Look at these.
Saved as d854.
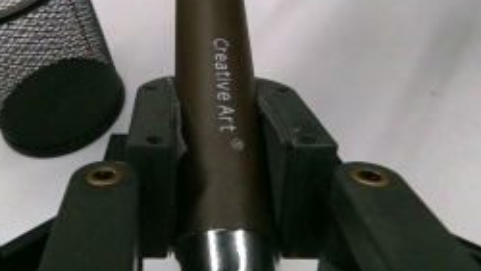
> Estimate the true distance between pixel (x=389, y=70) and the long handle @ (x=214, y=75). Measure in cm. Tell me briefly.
About 19.2 centimeters apart.
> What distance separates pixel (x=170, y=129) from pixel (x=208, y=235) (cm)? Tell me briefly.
roughly 2.2 centimeters
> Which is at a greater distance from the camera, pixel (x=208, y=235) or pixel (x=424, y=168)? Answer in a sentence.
Pixel (x=424, y=168), it's more distant.
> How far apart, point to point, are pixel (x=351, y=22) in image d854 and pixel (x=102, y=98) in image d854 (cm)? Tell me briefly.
Roughly 17.7 centimeters in a straight line.
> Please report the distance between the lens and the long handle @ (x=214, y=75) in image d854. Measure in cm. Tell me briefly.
Looks like 10.0 centimeters.
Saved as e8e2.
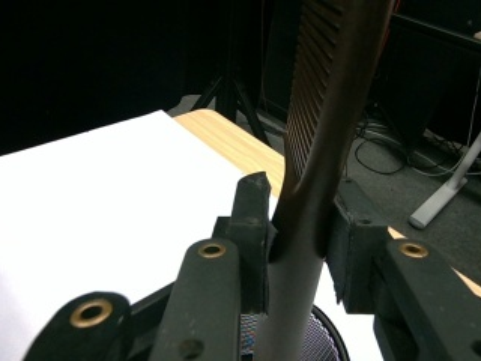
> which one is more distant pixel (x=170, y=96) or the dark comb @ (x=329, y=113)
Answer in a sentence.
Pixel (x=170, y=96) is further away.
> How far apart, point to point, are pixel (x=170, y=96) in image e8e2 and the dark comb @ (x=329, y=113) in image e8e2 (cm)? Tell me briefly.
About 122.5 centimeters apart.
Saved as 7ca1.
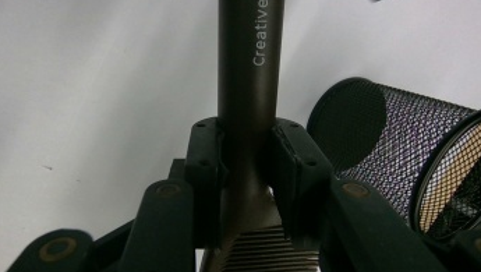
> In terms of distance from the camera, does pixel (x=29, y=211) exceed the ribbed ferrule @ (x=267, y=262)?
yep
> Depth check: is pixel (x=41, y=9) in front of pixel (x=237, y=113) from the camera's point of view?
nope
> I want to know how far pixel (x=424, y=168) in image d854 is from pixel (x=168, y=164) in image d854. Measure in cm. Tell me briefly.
Roughly 17.5 centimeters.
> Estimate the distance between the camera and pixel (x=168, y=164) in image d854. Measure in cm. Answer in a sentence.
Pixel (x=168, y=164) in image d854 sits about 7.9 centimeters away.
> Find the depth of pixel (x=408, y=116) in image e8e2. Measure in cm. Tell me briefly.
Roughly 151.1 centimeters.
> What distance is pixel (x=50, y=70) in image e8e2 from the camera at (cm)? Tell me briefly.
Roughly 88.2 centimeters.
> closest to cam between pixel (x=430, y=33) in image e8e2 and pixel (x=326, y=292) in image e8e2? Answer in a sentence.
Pixel (x=326, y=292) in image e8e2 is closest.
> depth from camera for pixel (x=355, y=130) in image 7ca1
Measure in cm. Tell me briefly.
22.8 centimeters or so.
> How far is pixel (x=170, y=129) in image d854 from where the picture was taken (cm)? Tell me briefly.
Looks like 8.5 centimeters.
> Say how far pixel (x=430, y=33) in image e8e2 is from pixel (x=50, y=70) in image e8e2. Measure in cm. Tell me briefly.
Looks like 99.4 centimeters.
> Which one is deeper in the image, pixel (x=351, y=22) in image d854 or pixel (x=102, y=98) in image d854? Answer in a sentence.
Pixel (x=351, y=22) in image d854 is farther.
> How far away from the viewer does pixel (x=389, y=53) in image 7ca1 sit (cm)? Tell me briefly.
Maybe 25.8 centimeters.
